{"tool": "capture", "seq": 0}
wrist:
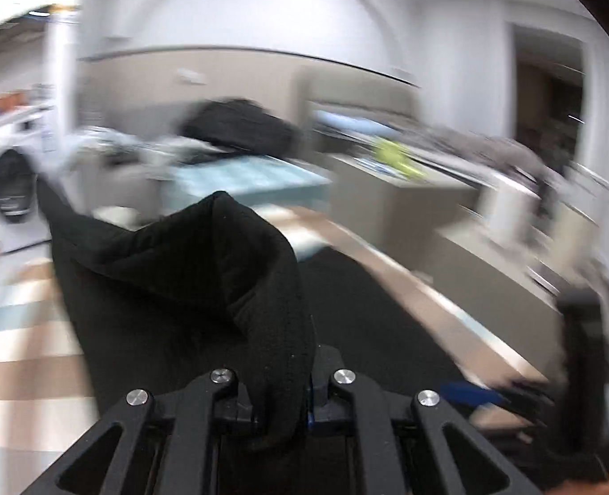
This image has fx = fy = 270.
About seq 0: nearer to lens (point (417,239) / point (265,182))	point (417,239)
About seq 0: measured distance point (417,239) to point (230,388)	1.024 m
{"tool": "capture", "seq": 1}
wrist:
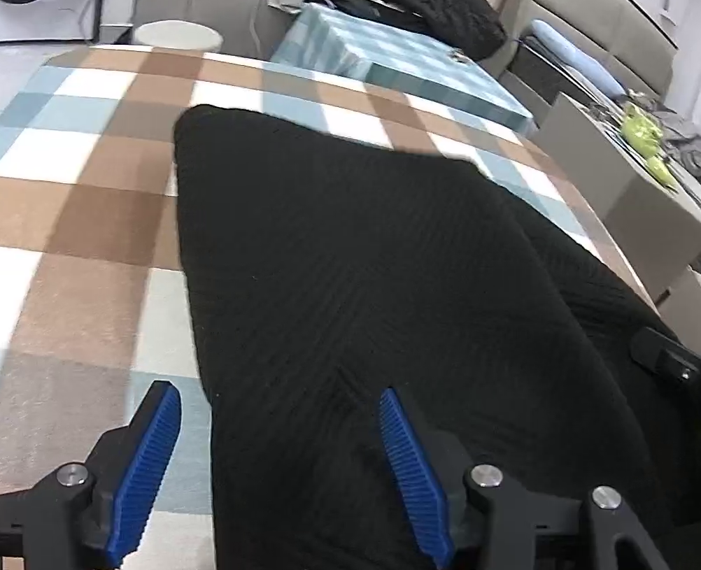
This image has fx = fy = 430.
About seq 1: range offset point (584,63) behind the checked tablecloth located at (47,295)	2.319 m
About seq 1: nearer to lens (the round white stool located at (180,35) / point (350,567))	point (350,567)
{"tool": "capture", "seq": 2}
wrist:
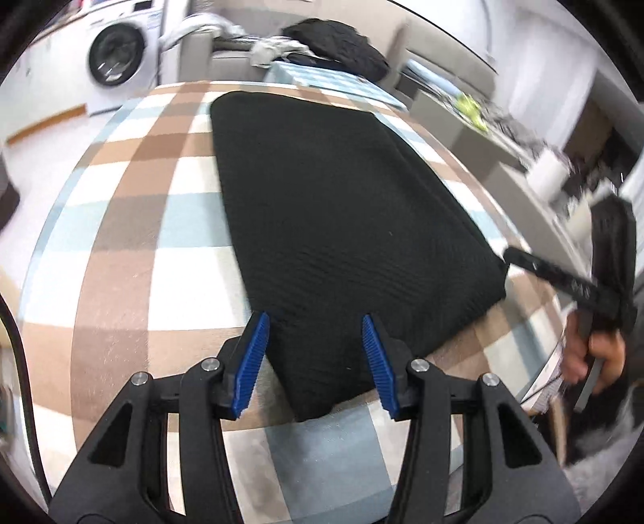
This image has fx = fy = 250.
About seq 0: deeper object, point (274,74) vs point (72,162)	point (274,74)
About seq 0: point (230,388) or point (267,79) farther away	point (267,79)
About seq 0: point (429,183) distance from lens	0.926 m
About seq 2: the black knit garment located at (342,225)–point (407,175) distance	0.127 m
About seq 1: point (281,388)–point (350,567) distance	0.070 m
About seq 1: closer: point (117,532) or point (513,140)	point (117,532)
